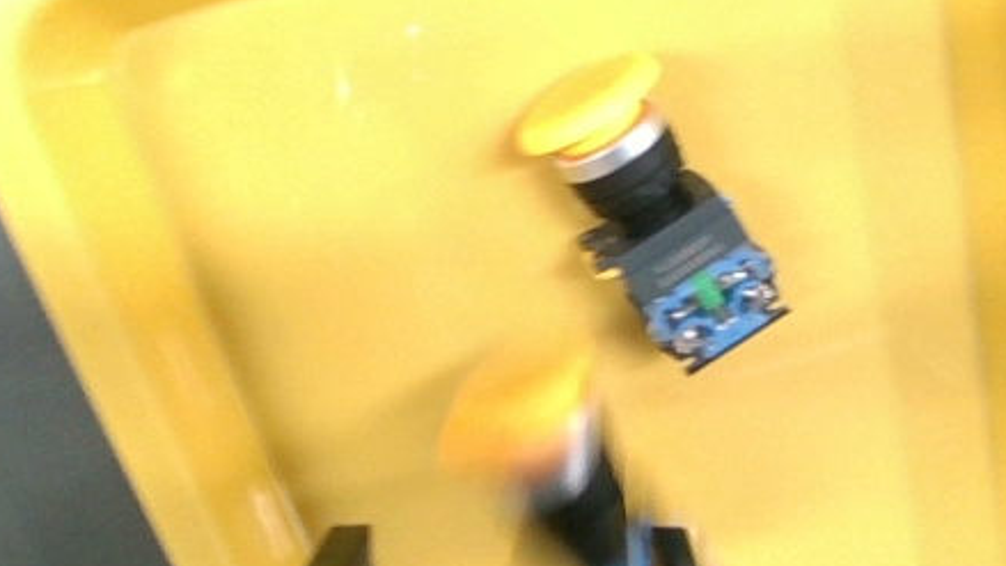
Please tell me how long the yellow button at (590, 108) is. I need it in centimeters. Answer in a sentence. End to end, the yellow button at (590, 108) spans about 4.2cm.
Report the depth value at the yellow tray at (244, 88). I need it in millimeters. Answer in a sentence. The distance between the lens and the yellow tray at (244, 88) is 227mm.
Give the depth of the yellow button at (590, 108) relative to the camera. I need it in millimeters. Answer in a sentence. From the lens, the yellow button at (590, 108) is about 225mm away.
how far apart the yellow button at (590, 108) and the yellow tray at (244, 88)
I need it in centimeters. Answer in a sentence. The straight-line distance between the yellow button at (590, 108) and the yellow tray at (244, 88) is 8.9cm.
